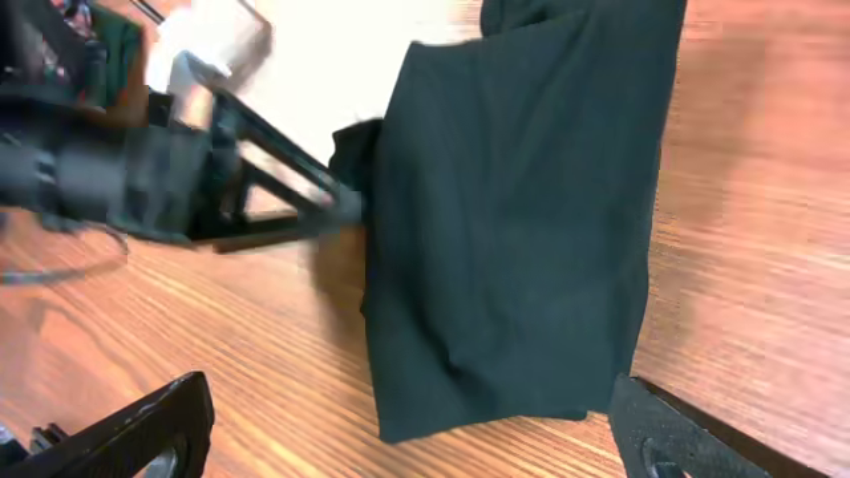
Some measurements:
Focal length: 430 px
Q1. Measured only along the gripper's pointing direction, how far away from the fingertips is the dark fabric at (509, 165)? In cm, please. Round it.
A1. 18

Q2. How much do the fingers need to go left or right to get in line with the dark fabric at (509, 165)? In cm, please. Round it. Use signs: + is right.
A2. 5

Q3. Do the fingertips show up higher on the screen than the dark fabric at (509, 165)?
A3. no

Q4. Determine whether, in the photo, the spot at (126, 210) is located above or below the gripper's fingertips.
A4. above

